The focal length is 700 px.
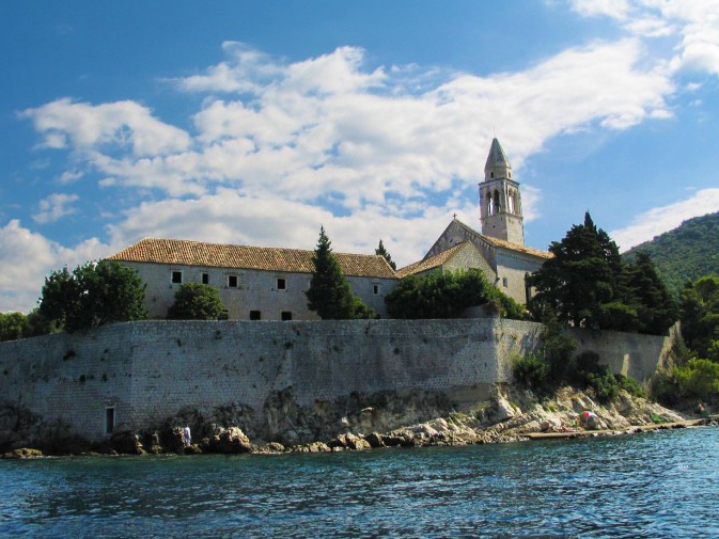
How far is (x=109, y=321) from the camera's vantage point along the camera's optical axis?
94.0ft

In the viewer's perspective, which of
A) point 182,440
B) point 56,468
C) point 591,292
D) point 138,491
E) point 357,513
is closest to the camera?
point 357,513

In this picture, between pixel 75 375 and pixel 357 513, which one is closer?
pixel 357 513

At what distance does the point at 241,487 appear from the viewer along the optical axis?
1660 centimetres

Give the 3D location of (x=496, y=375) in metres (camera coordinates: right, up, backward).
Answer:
(5.89, -4.56, -30.05)

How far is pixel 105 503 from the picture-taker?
49.0 feet

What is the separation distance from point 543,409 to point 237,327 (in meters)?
13.6

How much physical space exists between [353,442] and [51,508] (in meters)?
13.4

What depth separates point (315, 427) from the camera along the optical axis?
90.4ft

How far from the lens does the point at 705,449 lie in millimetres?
21498

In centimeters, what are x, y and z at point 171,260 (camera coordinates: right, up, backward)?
(-878, 40, -3259)

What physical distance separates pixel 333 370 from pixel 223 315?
6.74 m

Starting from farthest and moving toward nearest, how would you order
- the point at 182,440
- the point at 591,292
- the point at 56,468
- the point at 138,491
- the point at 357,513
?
the point at 591,292 > the point at 182,440 > the point at 56,468 > the point at 138,491 > the point at 357,513

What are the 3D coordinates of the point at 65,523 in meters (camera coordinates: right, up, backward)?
(-5.47, -4.73, -12.97)

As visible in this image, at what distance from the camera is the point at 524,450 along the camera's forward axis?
23.1m

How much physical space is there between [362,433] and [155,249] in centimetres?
1359

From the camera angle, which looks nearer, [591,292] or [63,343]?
[63,343]

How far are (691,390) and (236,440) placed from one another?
2469cm

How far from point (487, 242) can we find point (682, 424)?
1514 cm

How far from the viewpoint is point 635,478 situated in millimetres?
16342

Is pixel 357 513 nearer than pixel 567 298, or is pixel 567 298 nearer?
pixel 357 513

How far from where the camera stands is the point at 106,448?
85.8ft

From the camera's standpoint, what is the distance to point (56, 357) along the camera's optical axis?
2902 cm
